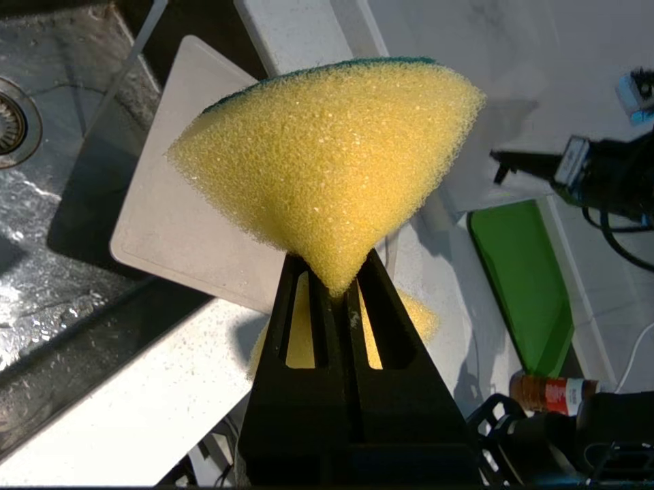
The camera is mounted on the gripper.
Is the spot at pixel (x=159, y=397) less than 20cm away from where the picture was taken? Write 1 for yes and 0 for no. 0
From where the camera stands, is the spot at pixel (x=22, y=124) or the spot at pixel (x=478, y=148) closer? the spot at pixel (x=22, y=124)
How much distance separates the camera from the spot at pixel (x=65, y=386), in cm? around 49.5cm
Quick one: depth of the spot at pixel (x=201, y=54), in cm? around 46.3cm
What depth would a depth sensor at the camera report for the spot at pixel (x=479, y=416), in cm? around 65.2cm
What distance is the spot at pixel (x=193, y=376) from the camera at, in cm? around 40.4cm
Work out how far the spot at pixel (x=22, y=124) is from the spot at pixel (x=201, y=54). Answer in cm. around 25.3cm
